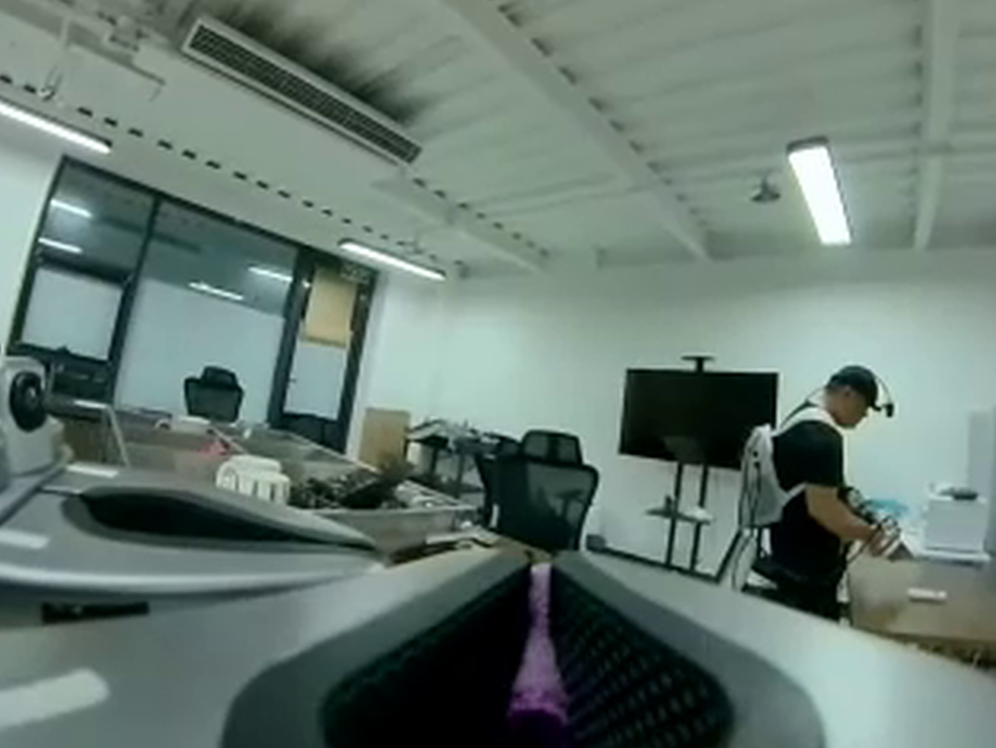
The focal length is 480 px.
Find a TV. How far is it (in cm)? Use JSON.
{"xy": [692, 415], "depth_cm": 356.8}
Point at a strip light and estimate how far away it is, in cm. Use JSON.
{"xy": [819, 186], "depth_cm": 221.1}
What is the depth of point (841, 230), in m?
2.636
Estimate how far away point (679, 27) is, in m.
1.893
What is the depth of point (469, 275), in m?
5.567
